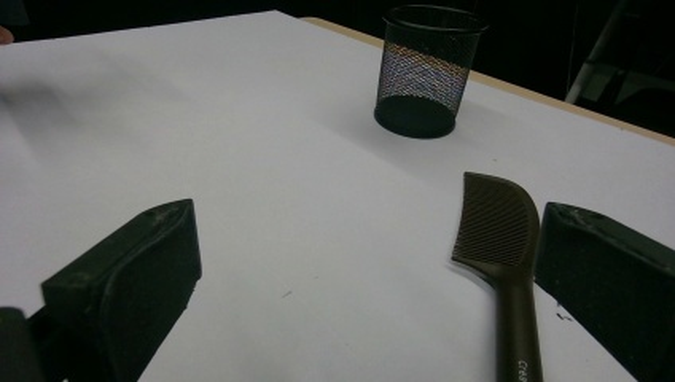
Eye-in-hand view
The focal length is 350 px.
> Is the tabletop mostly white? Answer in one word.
Yes
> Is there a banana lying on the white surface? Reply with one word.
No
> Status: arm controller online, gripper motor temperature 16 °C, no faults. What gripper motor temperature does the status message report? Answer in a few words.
16 °C
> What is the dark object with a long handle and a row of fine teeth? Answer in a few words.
A comb
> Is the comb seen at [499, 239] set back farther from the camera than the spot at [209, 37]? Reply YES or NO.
NO
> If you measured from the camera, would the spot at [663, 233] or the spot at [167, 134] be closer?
The spot at [663, 233]
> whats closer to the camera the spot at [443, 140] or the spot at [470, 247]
The spot at [470, 247]
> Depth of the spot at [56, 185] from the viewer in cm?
24.8 centimeters
